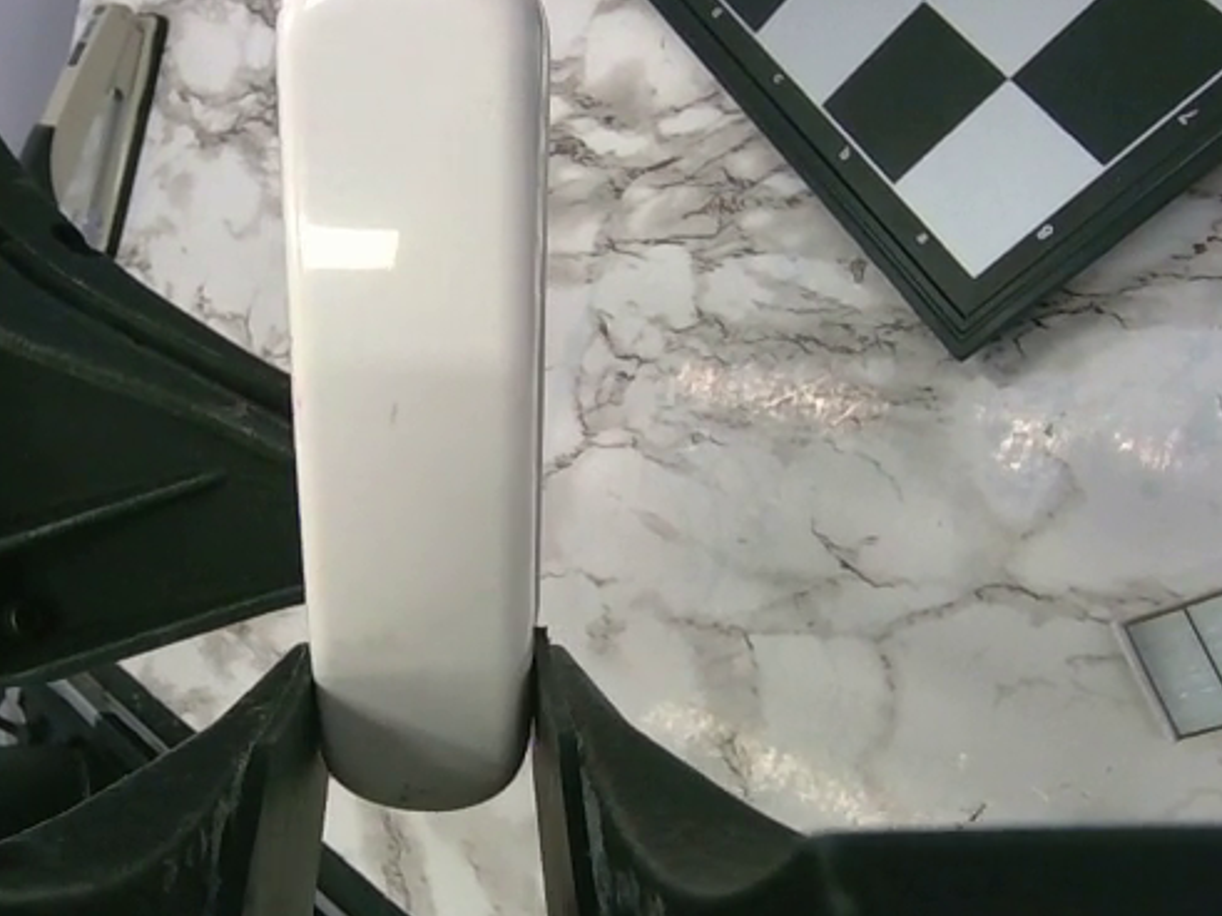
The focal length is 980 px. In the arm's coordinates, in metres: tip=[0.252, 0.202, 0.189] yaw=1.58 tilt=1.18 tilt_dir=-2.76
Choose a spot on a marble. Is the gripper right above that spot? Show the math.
Marble: at (849, 556)
Where the gripper would land: (866, 678)
Gap right in the image ~ -0.002 m
Gap up in the image ~ 0.036 m
Image right, in the arm's axes = (cos(yaw), sin(yaw)) = (cos(1.58), sin(1.58)) = (-0.009, 1.000)
Image up, in the arm's axes = (-sin(yaw), cos(yaw)) = (-1.000, -0.009)
Move = gap right * image right + gap up * image up = -0.002 * (-0.009, 1.000) + 0.036 * (-1.000, -0.009) = (-0.036, -0.002) m
New position = tip + move = (0.252, 0.202) + (-0.036, -0.002) = (0.216, 0.200) m
Distance to move = sqrt((-0.036)**2 + (-0.002)**2) = 0.036 m
Lined up (within 0.02 m)? 0.036 >= 0.02, so no
